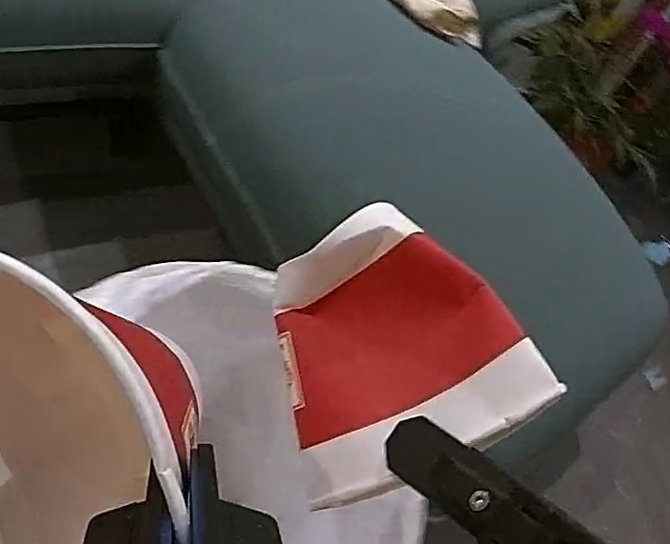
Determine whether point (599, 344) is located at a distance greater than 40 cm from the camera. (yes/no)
Yes
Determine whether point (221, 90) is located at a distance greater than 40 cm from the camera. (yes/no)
Yes
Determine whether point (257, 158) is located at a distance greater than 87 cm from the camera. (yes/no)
No
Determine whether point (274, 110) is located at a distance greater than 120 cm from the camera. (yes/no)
No
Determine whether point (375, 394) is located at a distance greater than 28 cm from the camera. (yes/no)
No
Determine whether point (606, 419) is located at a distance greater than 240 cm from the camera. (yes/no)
No
